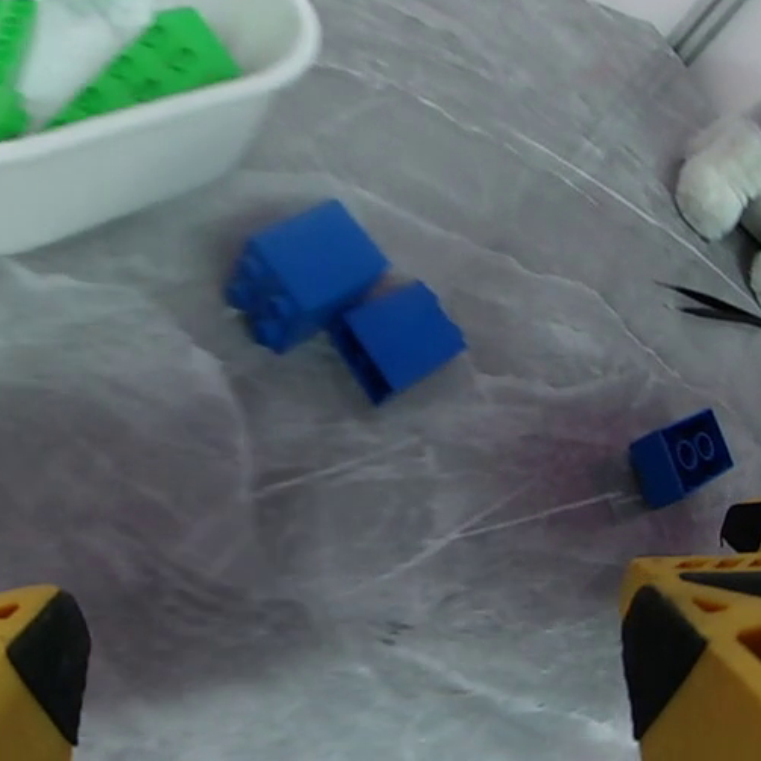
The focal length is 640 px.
By how much, and which way, is the blue brick at (395,338) off to the side of the gripper?
right: 11 millimeters
Would lining up on the blue lego at (677,459) mean heading right?
A. No
B. Yes
B.
What forward advance puts the fingertips level with the blue lego at (677,459)?
A. 33 millimeters
B. 125 millimeters
C. 64 millimeters
B.
Along the gripper's pointing direction, how far is the fingertip plane from the blue brick at (395,338)?
A. 436 millimeters
B. 240 millimeters
C. 73 millimeters
D. 132 millimeters
D.
